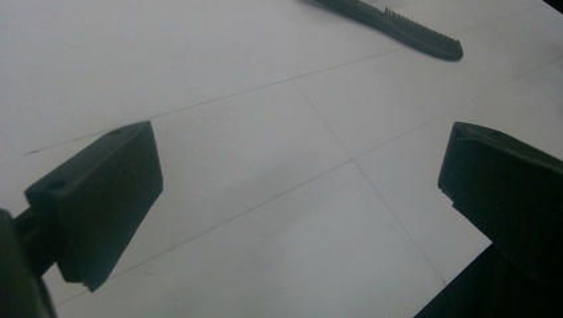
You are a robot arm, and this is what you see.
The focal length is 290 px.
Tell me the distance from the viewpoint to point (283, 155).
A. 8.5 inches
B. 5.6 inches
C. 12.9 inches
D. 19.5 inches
A

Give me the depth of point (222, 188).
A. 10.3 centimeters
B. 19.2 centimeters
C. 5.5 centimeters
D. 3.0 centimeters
B

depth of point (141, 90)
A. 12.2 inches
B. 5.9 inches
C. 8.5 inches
C

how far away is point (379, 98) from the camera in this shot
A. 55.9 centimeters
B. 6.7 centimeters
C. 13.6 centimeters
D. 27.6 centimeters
D

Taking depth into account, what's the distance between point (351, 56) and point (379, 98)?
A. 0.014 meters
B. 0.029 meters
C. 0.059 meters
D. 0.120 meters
C

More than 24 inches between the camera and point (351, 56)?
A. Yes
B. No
B

